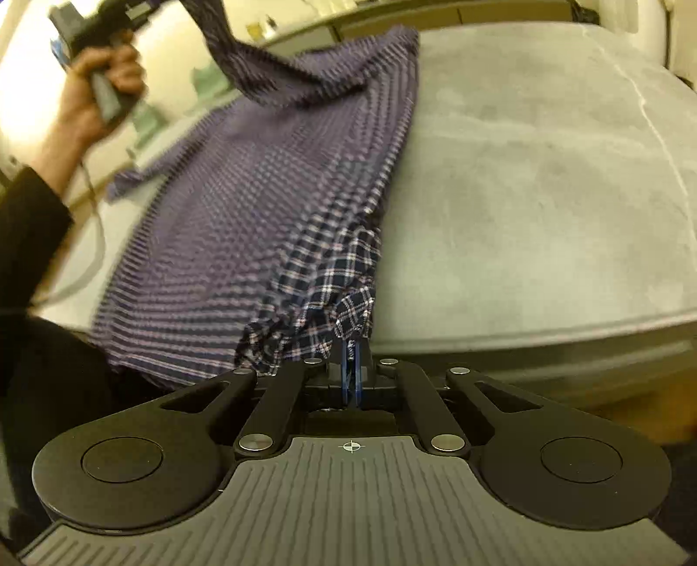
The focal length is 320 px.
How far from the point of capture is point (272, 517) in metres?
0.043

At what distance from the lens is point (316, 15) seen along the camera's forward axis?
1.387 m

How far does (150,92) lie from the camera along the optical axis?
1.779 meters

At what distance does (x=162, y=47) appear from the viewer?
148.5cm

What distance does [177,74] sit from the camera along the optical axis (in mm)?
1687

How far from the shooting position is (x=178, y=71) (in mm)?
1667
